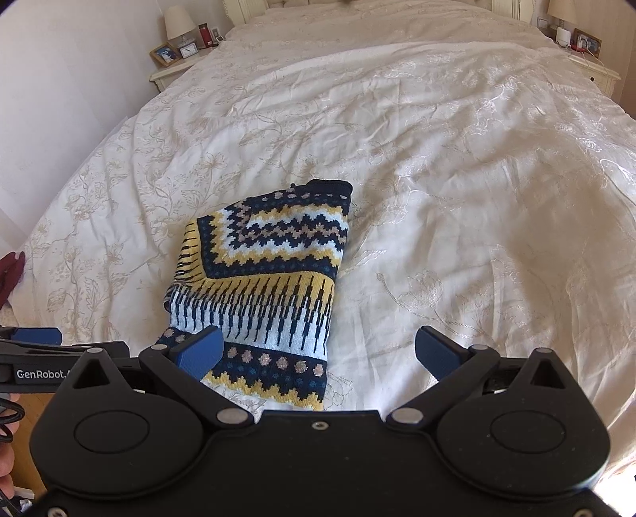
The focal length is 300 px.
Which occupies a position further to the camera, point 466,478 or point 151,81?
point 151,81

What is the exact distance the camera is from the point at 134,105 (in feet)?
4.813

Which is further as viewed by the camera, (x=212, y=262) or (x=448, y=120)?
(x=448, y=120)

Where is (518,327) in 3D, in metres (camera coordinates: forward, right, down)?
(0.263, 0.212, 0.072)

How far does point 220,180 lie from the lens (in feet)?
1.680

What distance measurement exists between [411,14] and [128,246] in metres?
1.424

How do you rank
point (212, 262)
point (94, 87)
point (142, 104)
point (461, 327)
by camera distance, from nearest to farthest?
point (461, 327) → point (212, 262) → point (94, 87) → point (142, 104)

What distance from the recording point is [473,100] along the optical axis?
1.672 feet

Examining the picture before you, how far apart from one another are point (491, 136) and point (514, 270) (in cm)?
29.1

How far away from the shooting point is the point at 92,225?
510 mm

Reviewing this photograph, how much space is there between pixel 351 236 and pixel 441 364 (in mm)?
286

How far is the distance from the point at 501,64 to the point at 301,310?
3.175 ft

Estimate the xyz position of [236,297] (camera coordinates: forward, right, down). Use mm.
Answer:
(318, -94, 42)

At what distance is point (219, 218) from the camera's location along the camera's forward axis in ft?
1.343

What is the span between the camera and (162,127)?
0.704 m

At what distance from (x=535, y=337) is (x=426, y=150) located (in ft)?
1.118

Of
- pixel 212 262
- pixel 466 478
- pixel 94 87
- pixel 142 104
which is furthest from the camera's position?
pixel 142 104

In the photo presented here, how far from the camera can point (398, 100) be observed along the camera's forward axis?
54.4 cm

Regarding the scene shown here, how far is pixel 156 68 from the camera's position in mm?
1533

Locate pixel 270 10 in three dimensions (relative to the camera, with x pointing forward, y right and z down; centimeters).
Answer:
(124.6, -29.7, -144.0)

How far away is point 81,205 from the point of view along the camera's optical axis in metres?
0.550

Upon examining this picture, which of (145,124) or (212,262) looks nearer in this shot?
(212,262)

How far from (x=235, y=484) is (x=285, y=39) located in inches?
54.36
